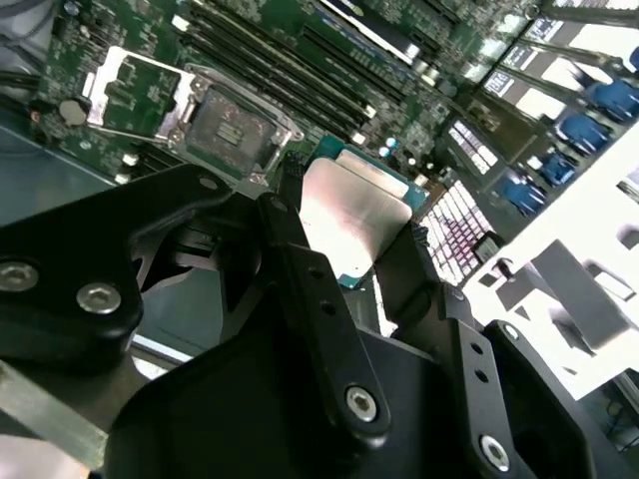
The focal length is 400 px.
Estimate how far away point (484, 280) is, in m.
0.21
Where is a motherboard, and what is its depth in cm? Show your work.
Location: (230, 87)
Edges: (38, 91), (456, 91)
Apparent size = 456 - 38 = 418 px
True size ≈ 32.7 cm
Depth = focal length × true size / apparent size = 400 × 32.7 / 418 = 31.3 cm
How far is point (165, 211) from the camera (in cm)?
8.9
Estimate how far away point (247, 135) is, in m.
0.32
